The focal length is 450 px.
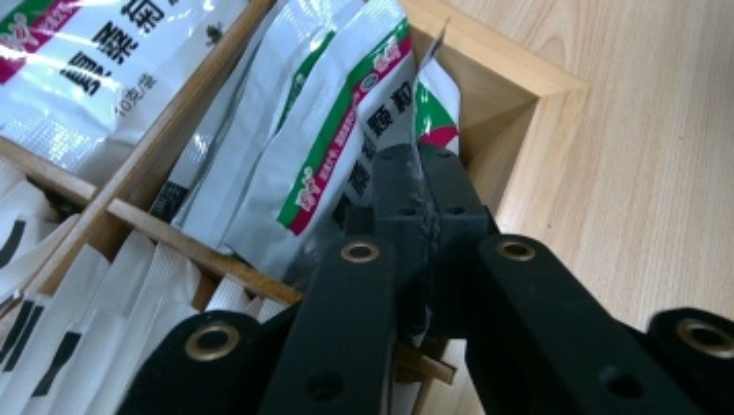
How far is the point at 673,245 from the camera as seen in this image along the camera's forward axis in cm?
19.2

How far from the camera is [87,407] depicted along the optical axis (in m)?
0.075

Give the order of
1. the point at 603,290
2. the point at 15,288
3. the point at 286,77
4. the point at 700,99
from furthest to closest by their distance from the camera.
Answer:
1. the point at 700,99
2. the point at 603,290
3. the point at 286,77
4. the point at 15,288

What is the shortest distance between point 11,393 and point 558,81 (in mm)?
124

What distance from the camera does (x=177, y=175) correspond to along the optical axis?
0.088 meters

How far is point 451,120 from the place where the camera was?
11.3cm

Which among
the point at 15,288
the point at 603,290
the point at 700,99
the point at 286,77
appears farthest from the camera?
the point at 700,99

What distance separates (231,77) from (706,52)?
0.260 m

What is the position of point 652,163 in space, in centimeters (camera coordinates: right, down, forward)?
(13.4, -2.1, 20.3)

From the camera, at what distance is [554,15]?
0.714 ft

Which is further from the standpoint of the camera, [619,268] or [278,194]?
[619,268]

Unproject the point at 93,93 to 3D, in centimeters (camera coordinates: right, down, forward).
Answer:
(-5.7, -2.4, 9.3)

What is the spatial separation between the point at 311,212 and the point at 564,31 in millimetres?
189

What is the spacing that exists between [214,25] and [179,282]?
0.062 m

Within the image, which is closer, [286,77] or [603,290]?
[286,77]

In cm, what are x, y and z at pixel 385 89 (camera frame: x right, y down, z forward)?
(0.5, -2.9, 10.8)

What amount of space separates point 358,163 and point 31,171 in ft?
0.199

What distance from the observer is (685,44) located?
23.1 cm

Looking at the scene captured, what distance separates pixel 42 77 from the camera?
0.088 meters

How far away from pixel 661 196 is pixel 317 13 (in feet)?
0.591

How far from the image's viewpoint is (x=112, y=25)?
0.310ft

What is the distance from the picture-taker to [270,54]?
0.096 metres

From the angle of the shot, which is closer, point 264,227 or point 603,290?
point 264,227
